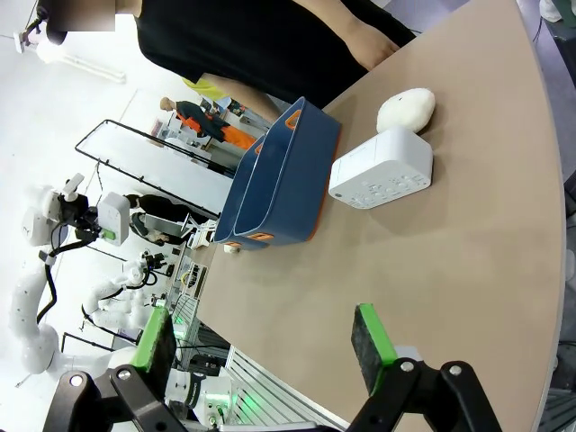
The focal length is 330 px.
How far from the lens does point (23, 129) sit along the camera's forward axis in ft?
11.869

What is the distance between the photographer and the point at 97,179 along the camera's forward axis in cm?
433.6

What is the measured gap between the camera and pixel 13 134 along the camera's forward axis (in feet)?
11.580

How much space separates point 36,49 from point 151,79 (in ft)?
7.324

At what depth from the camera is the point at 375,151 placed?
344 mm

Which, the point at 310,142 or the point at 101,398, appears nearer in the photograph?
the point at 101,398

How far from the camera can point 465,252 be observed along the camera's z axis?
27.7 cm

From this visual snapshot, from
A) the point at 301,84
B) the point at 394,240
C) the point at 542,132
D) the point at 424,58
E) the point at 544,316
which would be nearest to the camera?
the point at 544,316

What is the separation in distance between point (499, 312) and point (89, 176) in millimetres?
5089

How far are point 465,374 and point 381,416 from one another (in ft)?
0.108

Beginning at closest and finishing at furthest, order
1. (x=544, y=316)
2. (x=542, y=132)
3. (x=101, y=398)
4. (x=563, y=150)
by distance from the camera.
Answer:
(x=101, y=398), (x=544, y=316), (x=542, y=132), (x=563, y=150)

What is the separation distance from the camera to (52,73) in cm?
382.2

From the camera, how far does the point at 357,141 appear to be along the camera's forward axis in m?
0.545

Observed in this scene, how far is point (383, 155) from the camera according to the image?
1.083 ft

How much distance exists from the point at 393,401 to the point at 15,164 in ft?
17.799

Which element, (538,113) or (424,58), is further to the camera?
(424,58)

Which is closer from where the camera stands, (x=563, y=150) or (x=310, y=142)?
(x=310, y=142)

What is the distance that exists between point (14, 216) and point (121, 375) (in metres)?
5.203

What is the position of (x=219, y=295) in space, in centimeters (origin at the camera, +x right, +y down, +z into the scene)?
(-22.1, 23.3, 100.7)

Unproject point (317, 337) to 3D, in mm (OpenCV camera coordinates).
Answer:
(41, 165, 448)

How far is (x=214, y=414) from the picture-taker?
0.931 metres

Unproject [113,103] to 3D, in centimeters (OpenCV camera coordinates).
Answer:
(-270.8, -185.1, 432.0)

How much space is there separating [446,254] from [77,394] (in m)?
0.316
